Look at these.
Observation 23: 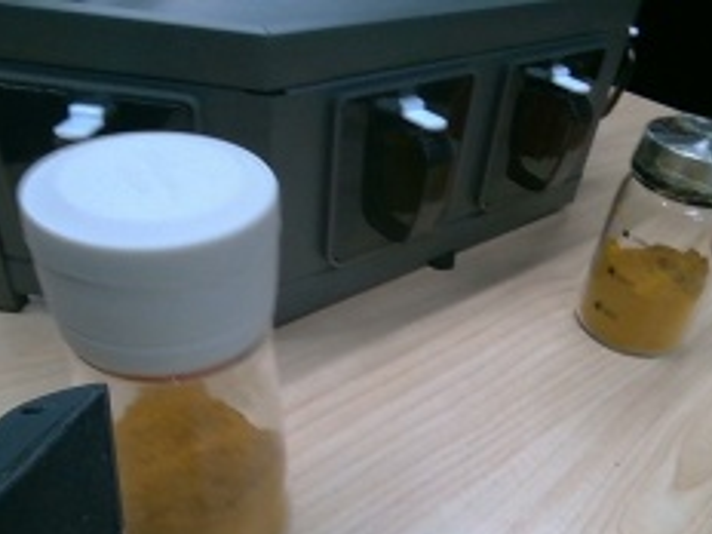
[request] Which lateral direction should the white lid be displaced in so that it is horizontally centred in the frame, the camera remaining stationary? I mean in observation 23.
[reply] Right.
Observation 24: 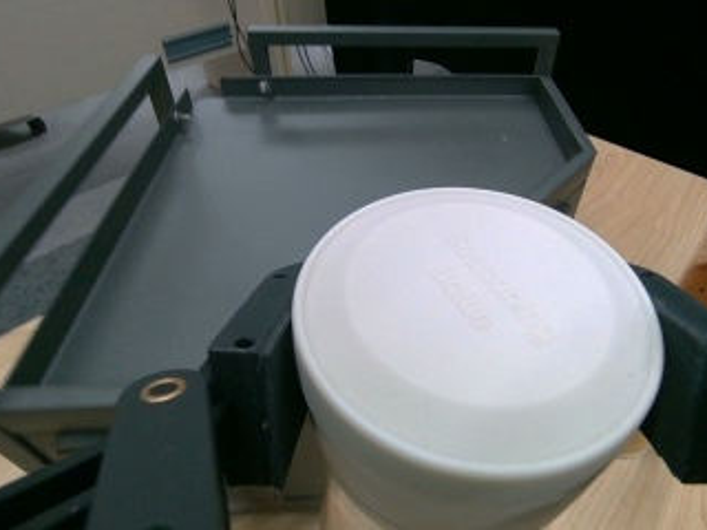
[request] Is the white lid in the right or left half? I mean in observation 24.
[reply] Right.
